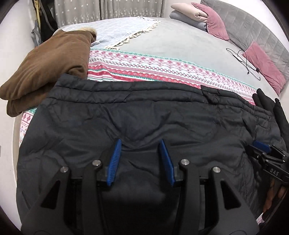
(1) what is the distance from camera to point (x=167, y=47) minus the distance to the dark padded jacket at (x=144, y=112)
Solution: 0.24 m
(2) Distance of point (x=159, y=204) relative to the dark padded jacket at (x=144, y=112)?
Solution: 0.11 m
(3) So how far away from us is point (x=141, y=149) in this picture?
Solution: 0.12 m
